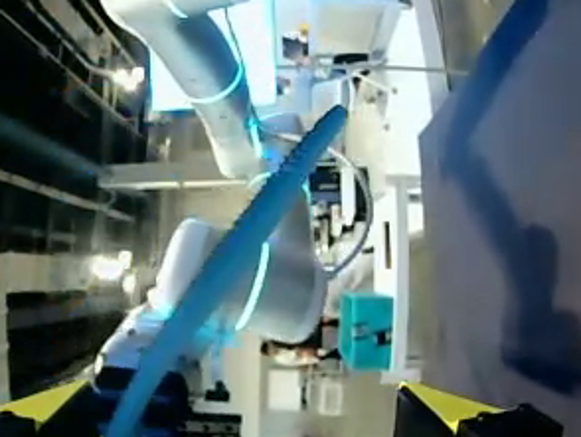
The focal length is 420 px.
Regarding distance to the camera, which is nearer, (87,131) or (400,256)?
(400,256)

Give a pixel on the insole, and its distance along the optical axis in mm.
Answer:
[172, 337], 115 mm

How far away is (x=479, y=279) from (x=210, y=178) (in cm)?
640.3

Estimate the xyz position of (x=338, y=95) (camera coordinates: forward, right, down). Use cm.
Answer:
(387.6, 47.7, -117.0)

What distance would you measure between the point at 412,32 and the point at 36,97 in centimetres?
440.1

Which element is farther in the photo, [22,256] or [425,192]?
[22,256]

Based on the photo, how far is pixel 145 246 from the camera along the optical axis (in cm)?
775.0

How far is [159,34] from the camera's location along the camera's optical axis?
0.452 m

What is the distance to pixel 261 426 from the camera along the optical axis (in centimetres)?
690.9

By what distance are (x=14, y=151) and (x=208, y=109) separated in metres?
4.899

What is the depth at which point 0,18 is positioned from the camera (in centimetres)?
351.2

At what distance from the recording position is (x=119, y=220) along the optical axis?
22.701ft

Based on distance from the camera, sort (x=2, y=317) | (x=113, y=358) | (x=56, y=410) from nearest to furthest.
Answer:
(x=56, y=410)
(x=113, y=358)
(x=2, y=317)

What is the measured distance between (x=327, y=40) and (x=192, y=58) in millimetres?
3778

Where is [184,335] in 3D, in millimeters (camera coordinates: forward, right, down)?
(117, -31, 34)

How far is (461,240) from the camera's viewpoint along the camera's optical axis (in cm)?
78.7

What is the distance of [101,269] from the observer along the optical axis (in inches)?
257.18

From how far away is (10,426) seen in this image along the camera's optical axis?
61mm
